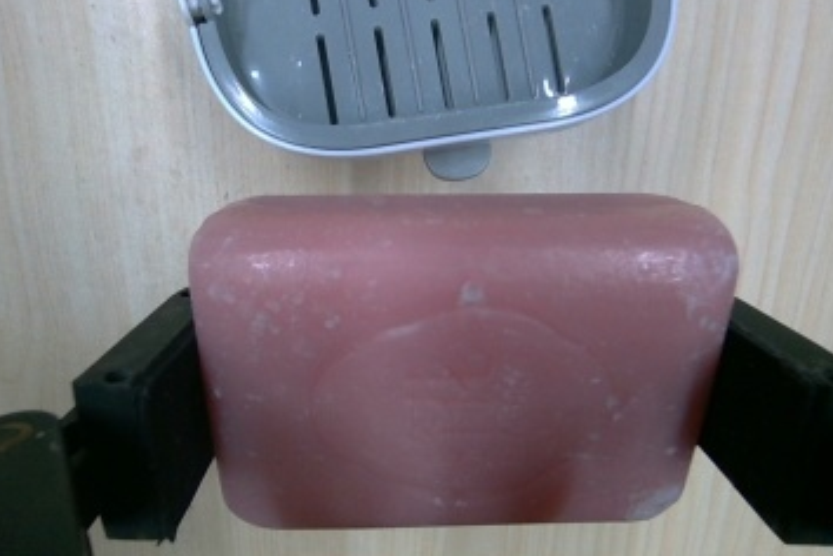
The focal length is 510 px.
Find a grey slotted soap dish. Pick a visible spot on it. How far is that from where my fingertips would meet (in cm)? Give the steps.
Where the fingertips would meet: pixel (444, 302), depth ≈ 11.2 cm
Grey slotted soap dish: pixel (384, 95), depth ≈ 14.6 cm
Ahead = object depth - fingertip depth = 14.6 - 11.2 = 3.4 cm
Right of the fingertips ≈ -1.4 cm
Down from the fingertips ≈ -5.7 cm
Distance = √(ahead² + right² + down²) = √(3.4² + (-1.4)² + (-5.7)²) = 6.8 cm
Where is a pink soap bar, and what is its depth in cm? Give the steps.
Position in the image: (462, 342)
Opposite edges: (203, 361), (716, 361)
Size in pixels = 716 - 203 = 513 px
Actual size ≈ 7.5 cm
Distance = focal length · actual size / size in pixels = 510 · 7.5 / 513 = 7.5 cm
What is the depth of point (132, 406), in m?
0.063
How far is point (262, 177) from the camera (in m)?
0.186
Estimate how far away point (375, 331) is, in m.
0.070
